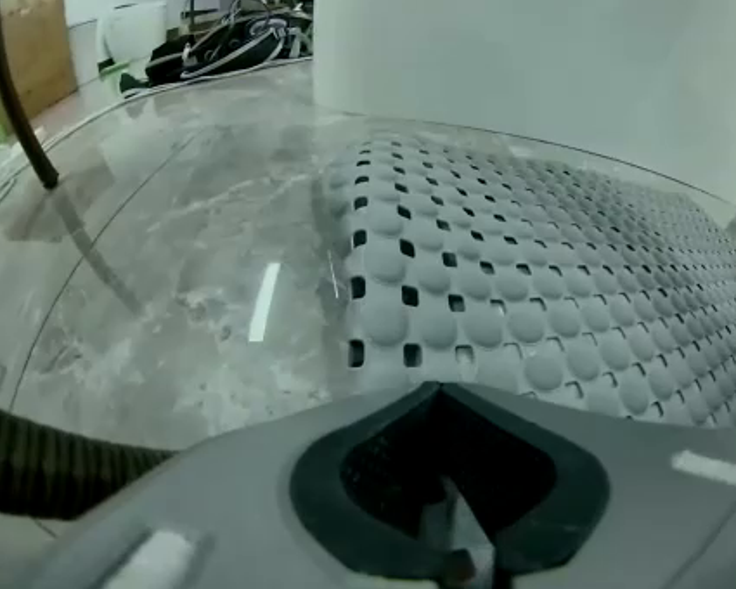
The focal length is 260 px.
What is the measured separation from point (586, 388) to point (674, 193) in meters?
0.56

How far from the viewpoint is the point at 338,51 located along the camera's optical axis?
0.27 m

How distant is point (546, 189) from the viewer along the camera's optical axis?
21.3cm

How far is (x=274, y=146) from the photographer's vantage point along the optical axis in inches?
10.14

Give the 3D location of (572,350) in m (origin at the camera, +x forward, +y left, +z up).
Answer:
(0.117, -0.111, -0.036)

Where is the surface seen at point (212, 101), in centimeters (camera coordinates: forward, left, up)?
(37.2, 29.3, 31.8)

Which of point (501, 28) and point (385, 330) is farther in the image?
point (501, 28)

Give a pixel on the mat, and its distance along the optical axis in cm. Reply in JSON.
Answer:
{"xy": [570, 304], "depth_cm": 13.4}

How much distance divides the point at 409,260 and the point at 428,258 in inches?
0.46

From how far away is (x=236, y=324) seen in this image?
13.9 cm

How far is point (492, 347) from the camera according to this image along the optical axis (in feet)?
0.40

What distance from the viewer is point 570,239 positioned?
6.64 inches

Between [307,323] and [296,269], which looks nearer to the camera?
[307,323]

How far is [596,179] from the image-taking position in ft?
0.80

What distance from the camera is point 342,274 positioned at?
15.8cm

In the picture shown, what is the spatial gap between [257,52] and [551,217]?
2.559 ft

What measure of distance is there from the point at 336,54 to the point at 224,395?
395 millimetres
